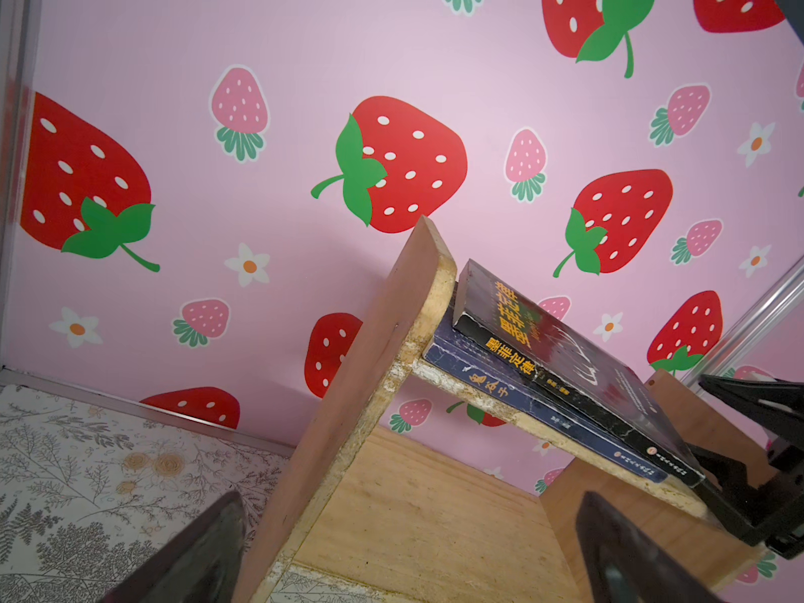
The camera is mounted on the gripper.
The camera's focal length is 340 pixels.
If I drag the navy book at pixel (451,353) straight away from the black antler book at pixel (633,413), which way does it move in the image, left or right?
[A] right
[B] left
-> [B] left
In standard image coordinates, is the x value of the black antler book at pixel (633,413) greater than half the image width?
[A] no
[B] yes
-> [B] yes
